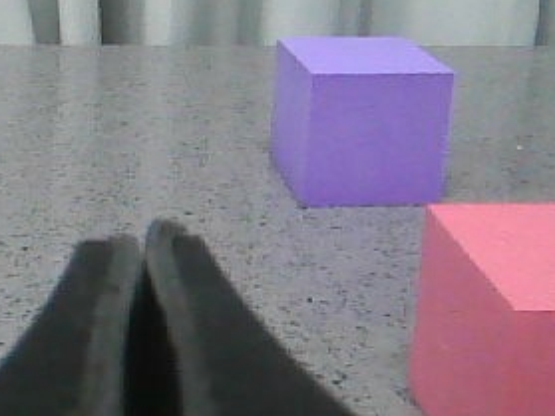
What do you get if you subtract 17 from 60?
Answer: 43
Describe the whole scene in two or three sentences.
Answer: A purple cube and a pinkish-red cube sit on a speckled grey surface, with the red one nearer and cut off by the right edge. Blurry dark gripper fingers reach in from the lower left. Pale vertical folds or panels are visible along the top of the background.
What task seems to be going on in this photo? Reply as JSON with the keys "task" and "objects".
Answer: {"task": "probably picking up or moving blocks with a gripper", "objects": ["purple cube", "pinkish-red cube"]}
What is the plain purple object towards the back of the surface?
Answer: A purple cube or block
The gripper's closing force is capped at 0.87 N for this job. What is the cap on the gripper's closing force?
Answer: The closing force is capped at 0.87 N.
What would you say the width of the purple cube at pixel (359, 122) is?
Answer: 8.1 cm
